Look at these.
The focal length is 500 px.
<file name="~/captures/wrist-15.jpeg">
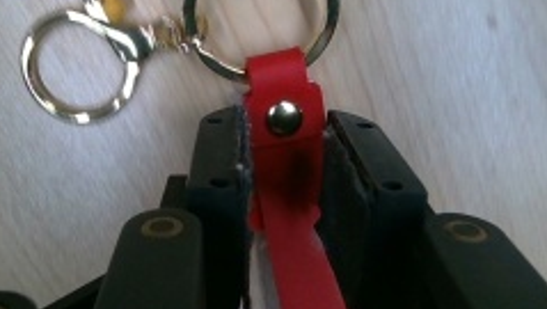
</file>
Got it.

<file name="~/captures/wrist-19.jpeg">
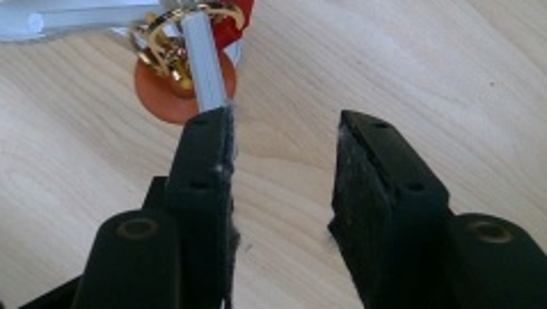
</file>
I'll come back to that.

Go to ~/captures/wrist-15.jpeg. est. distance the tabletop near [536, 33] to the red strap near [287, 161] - 0.06 metres.
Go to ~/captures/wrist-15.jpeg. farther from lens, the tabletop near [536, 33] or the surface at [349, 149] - The tabletop near [536, 33].
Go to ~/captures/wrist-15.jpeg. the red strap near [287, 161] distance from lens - 0.09 metres.
